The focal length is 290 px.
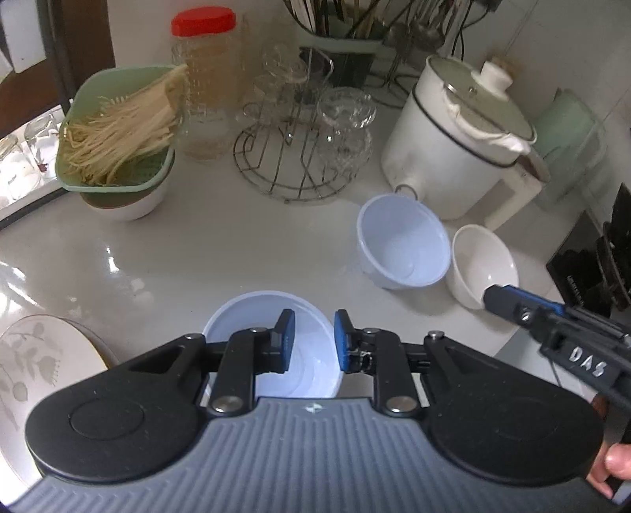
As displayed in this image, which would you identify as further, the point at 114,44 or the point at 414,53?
the point at 414,53

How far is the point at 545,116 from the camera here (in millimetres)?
525

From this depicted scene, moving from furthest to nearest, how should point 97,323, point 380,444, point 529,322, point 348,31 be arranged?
point 348,31 → point 97,323 → point 529,322 → point 380,444

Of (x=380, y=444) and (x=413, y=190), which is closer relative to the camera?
(x=380, y=444)

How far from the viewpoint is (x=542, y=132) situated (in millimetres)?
536

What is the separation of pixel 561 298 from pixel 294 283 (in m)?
0.500

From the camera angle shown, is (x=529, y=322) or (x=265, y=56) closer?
(x=529, y=322)

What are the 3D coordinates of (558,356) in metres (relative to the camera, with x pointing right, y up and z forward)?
(0.122, -0.054, 0.104)

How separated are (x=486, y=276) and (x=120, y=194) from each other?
458mm

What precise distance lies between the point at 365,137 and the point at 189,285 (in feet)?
0.820

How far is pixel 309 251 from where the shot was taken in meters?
0.339

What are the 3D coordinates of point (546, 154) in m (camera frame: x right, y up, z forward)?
(0.553, 0.225, 0.522)

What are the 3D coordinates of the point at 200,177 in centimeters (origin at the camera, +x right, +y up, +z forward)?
(-14.9, 9.2, 35.6)

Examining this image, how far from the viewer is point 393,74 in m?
0.558

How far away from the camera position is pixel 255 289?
30.3 cm

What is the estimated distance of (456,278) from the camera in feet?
1.044

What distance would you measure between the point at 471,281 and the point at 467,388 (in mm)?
353

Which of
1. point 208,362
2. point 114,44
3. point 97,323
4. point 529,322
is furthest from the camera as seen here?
point 114,44

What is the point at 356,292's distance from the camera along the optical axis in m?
0.327

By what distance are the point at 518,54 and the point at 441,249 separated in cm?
92.8

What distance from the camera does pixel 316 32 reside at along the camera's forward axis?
0.352m

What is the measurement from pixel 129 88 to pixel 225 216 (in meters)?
0.189

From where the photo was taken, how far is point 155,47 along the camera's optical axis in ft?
1.049
